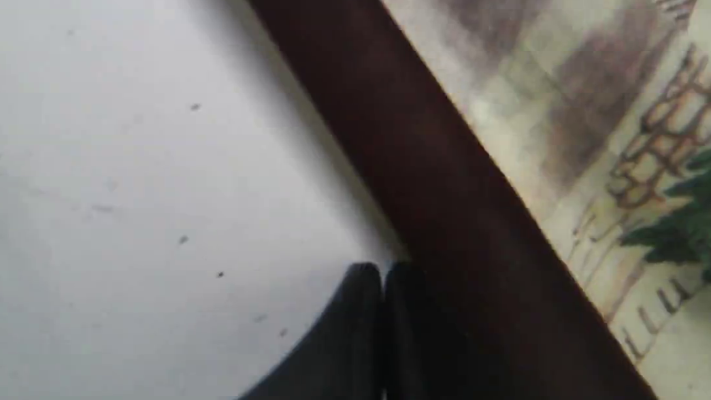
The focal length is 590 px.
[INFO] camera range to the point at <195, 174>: 11.5 centimetres
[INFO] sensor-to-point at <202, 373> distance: 11.8 centimetres
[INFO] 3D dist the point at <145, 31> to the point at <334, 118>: 4.0 centimetres
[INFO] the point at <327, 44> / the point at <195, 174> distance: 3.7 centimetres
